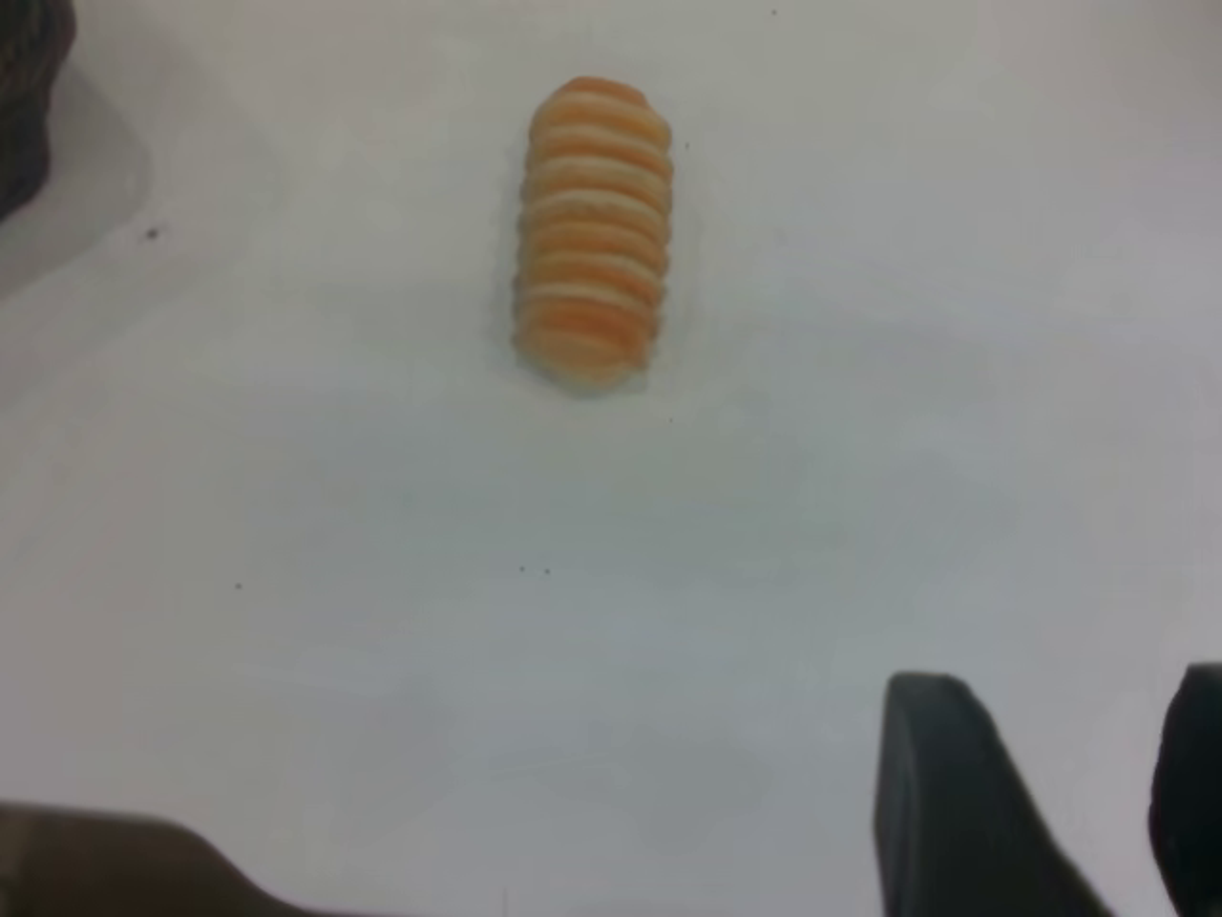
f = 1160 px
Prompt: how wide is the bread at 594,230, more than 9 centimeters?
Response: no

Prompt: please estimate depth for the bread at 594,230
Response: 0.463 meters

